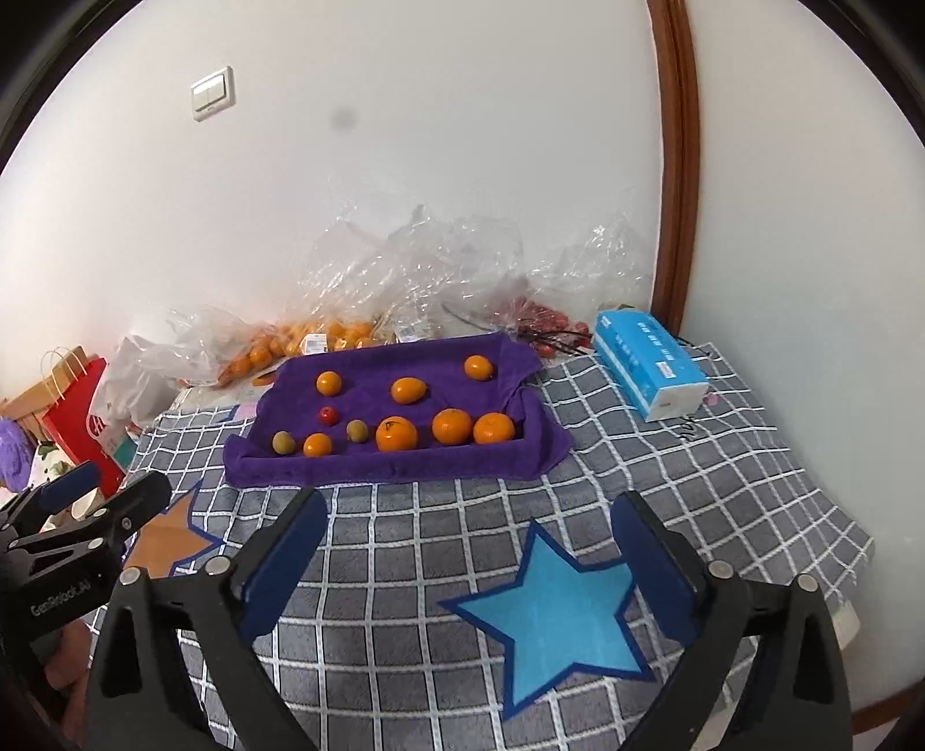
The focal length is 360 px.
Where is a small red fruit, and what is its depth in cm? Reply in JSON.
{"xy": [329, 415], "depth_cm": 40.9}
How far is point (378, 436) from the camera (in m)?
0.359
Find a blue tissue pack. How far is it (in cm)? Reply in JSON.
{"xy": [653, 368], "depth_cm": 35.8}
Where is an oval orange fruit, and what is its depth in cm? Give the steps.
Location: (492, 428)
Edges: (473, 430), (513, 425)
Span in the image = sqrt((513 - 473)**2 + (430 - 425)**2) = 40 px
True span ~ 4.1 cm
Distance from the camera = focal length * true span / span in the image = 360 * 4.1 / 40 = 36.9 cm
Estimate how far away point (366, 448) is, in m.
0.386
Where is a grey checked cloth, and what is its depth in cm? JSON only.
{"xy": [364, 655], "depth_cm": 20.7}
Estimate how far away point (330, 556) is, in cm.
28.1
